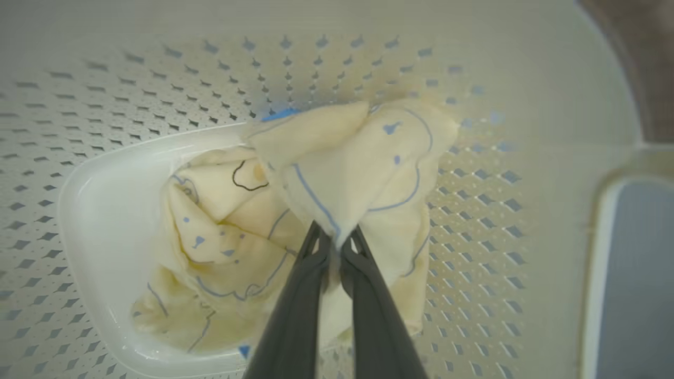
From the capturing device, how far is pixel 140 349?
214 mm

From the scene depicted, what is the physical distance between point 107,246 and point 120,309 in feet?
0.191

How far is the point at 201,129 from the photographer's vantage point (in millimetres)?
190

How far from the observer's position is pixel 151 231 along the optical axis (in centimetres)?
20.6

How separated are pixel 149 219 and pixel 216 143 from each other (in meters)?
0.084

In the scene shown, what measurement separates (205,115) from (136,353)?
21.6cm

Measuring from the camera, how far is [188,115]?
6.52 inches

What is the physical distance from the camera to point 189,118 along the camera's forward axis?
6.70 inches

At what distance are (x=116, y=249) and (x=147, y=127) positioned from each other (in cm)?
11.4

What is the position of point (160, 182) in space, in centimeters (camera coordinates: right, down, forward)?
(-13.8, 0.0, 19.9)

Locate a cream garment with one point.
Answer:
(347, 173)

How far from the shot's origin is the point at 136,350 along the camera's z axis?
0.214 m

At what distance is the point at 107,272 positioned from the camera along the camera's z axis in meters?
0.208

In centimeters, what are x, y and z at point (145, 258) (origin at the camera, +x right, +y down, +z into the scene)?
(-16.0, 6.3, 21.1)

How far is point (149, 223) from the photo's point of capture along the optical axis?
20.6 centimetres
